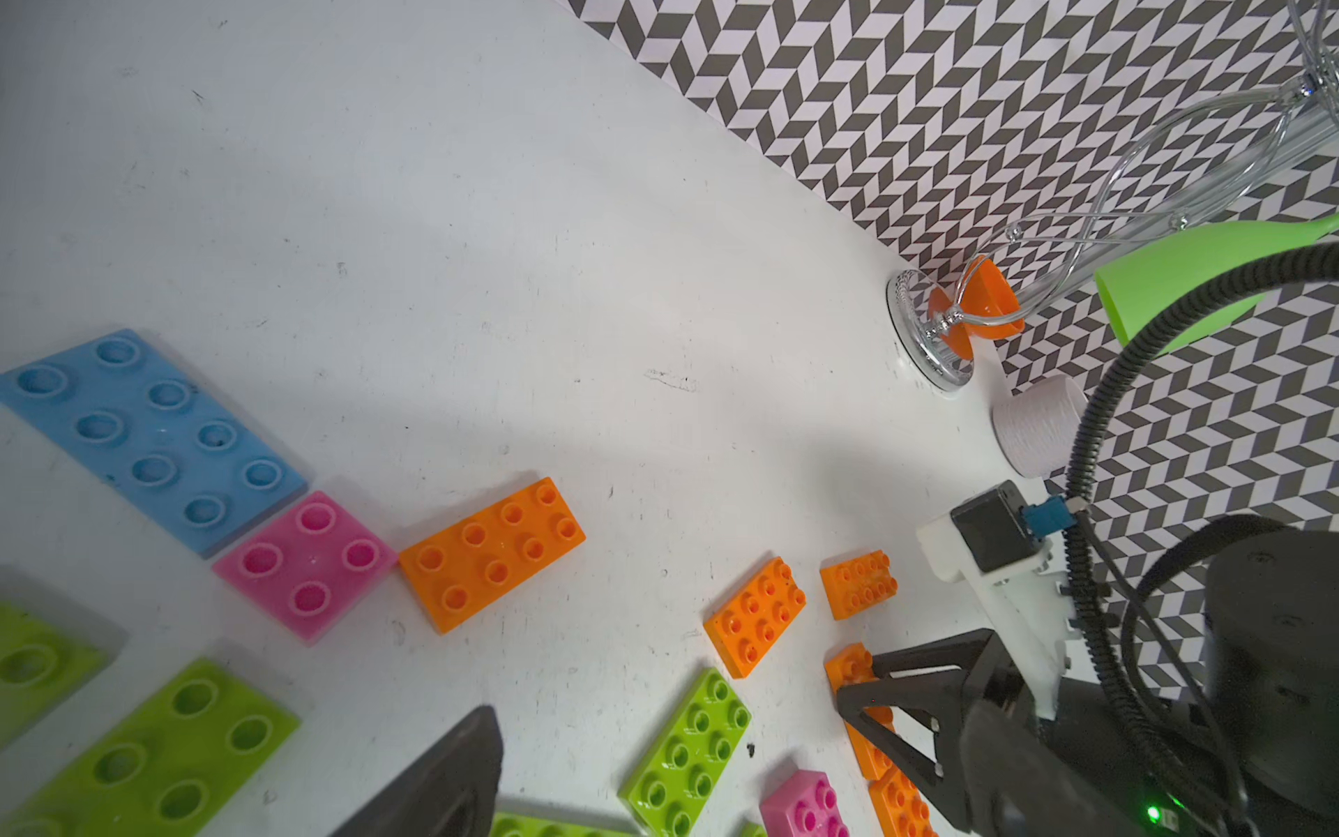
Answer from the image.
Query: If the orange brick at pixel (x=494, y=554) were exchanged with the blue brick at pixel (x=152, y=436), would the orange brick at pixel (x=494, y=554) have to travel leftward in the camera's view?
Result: yes
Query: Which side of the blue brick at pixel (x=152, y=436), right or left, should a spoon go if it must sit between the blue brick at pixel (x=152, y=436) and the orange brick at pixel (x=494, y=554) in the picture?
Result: right
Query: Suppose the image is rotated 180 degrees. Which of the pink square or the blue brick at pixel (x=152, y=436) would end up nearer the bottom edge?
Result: the blue brick
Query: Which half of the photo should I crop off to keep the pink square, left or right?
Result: right
